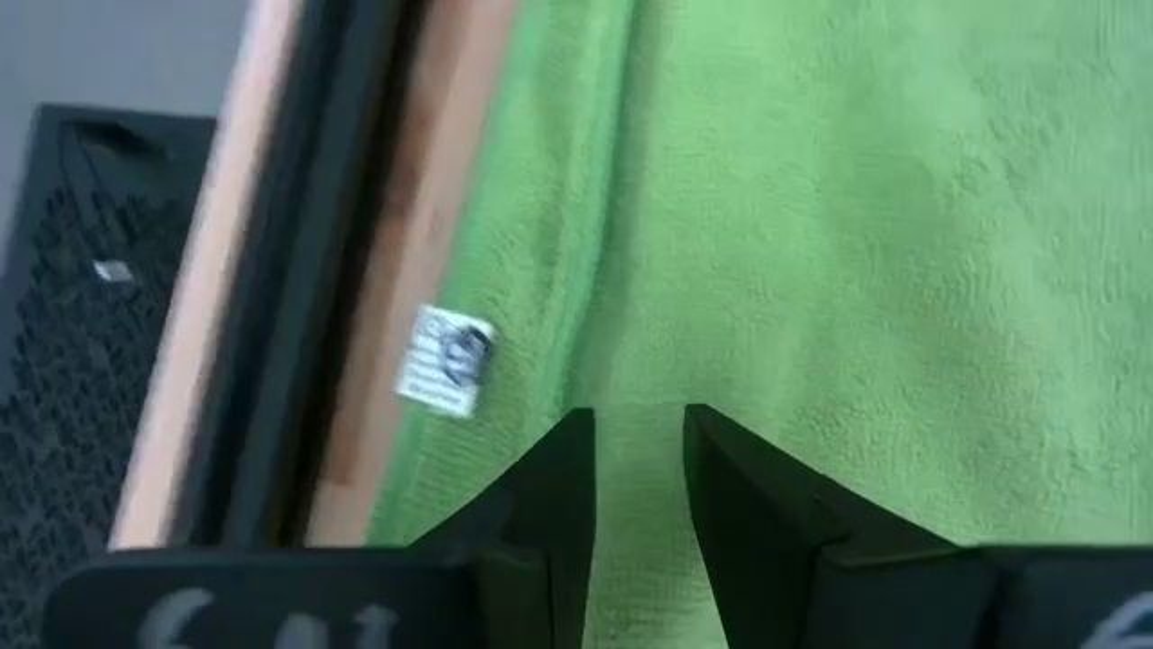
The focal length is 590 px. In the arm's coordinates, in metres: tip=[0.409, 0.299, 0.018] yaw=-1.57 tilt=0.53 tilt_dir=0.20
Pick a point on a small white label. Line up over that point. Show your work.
Small white label: at (444, 361)
Where the gripper would land: (637, 432)
Gap right in the image ~ -0.041 m
Gap up in the image ~ 0.016 m
Image right, in the arm's axes = (cos(yaw), sin(yaw)) = (cos(-1.57), sin(-1.57)) = (0.001, -1.000)
Image up, in the arm's axes = (-sin(yaw), cos(yaw)) = (1.000, 0.001)
Move = gap right * image right + gap up * image up = -0.041 * (0.001, -1.000) + 0.016 * (1.000, 0.001) = (0.016, 0.041) m
Target = tip + move = (0.409, 0.299) + (0.016, 0.041) = (0.425, 0.340) m
Distance to move = sqrt(0.016**2 + 0.041**2) = 0.044 m
Already lined up (within 0.02 m)? 0.044 >= 0.02, so no
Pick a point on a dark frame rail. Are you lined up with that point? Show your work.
Dark frame rail: at (308, 271)
Where the gripper would land: (637, 432)
Gap right in the image ~ -0.069 m
Gap up in the image ~ 0.034 m
Image right, in the arm's axes = (cos(yaw), sin(yaw)) = (cos(-1.57), sin(-1.57)) = (0.001, -1.000)
Image up, in the arm's axes = (-sin(yaw), cos(yaw)) = (1.000, 0.001)
Move = gap right * image right + gap up * image up = -0.069 * (0.001, -1.000) + 0.034 * (1.000, 0.001) = (0.034, 0.069) m
Target = tip + move = (0.409, 0.299) + (0.034, 0.069) = (0.443, 0.368) m
Distance to move = sqrt(0.034**2 + 0.069**2) = 0.077 m
Lined up (within 0.02 m)? 0.077 >= 0.02, so no
